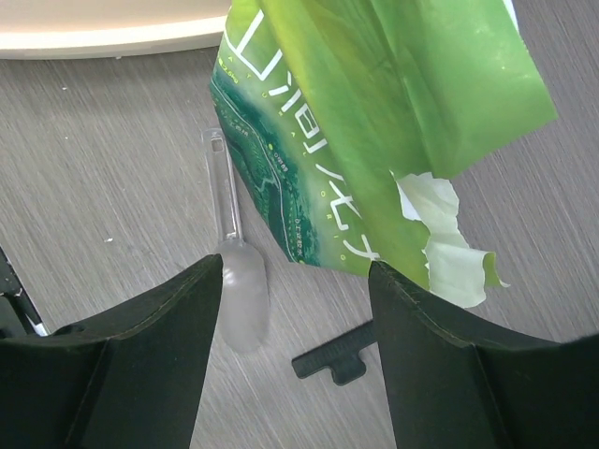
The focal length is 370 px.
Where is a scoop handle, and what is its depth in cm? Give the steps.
Pixel: (221, 173)
Endpoints: (213, 128), (231, 239)
Apparent size = √((231 − 213)² + (239 − 128)²) = 112 px
Physical size ≈ 11.6 cm
Distance from the camera = focal length × physical size ÷ apparent size = 370 × 11.6 ÷ 112 = 38.3 cm
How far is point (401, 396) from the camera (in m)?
0.10
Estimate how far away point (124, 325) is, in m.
0.08
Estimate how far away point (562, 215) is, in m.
0.41
